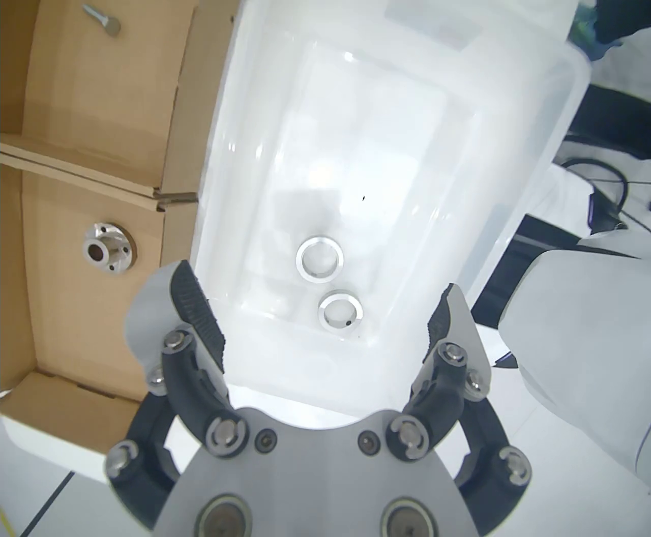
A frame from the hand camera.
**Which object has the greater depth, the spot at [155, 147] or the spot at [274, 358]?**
The spot at [274, 358]

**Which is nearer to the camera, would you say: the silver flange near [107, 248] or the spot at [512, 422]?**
The silver flange near [107, 248]

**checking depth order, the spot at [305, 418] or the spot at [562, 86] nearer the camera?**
The spot at [562, 86]

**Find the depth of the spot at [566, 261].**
26.6 centimetres

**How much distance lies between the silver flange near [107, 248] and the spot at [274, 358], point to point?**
21.6 centimetres

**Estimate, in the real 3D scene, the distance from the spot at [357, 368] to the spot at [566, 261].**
27.9 centimetres

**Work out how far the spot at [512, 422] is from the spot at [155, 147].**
153.1 centimetres

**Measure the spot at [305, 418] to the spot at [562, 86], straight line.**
47.8 centimetres

